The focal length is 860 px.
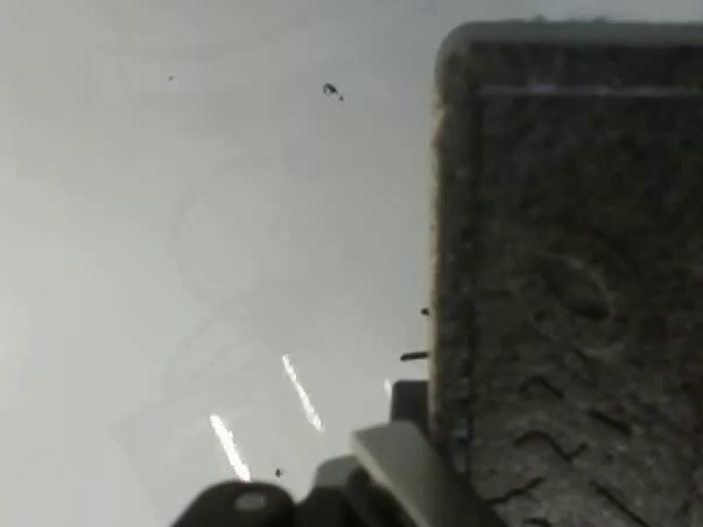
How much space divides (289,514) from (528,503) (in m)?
0.047

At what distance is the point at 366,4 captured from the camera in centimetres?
28.7

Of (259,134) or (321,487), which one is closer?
(321,487)

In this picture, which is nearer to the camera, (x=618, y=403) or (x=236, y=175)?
(x=618, y=403)

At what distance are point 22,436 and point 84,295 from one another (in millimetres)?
58

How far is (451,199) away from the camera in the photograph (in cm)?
12.5

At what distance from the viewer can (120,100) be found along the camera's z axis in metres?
0.296

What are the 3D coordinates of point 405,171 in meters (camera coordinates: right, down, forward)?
(0.019, -0.031, 0.293)

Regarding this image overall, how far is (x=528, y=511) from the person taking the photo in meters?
0.138

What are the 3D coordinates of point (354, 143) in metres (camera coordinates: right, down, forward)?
(0.001, -0.040, 0.293)

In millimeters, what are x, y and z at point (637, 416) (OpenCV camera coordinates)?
(45, 24, 131)

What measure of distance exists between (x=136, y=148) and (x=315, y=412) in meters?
0.110

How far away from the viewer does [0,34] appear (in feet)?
0.967

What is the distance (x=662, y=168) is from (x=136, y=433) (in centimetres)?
23.8

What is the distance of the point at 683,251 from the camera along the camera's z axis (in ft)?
0.403

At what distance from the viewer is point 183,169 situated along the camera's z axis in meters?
0.298

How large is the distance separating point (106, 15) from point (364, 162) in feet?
0.319

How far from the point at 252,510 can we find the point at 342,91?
203 millimetres

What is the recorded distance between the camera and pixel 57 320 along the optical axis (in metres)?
0.307

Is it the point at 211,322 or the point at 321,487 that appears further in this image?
the point at 211,322

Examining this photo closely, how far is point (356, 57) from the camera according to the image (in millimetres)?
290
